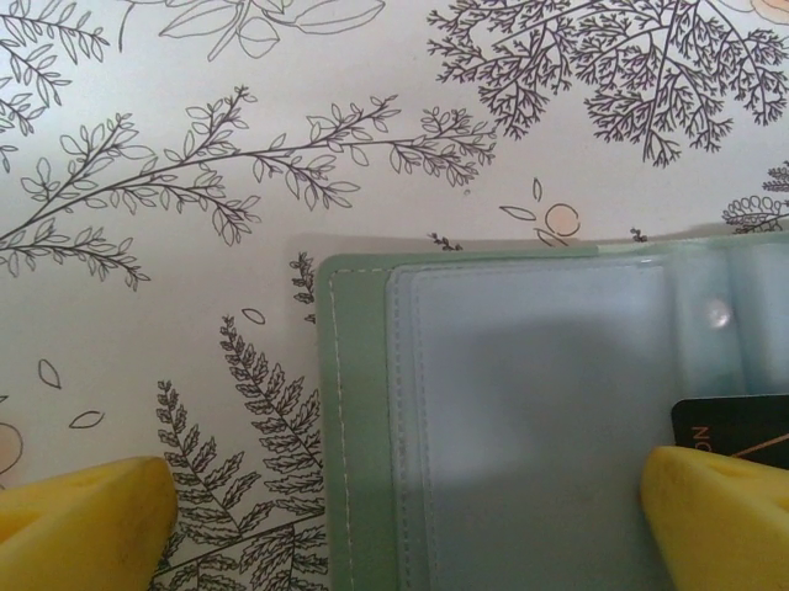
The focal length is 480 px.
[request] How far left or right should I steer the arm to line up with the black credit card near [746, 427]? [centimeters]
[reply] 6.3 centimeters to the right
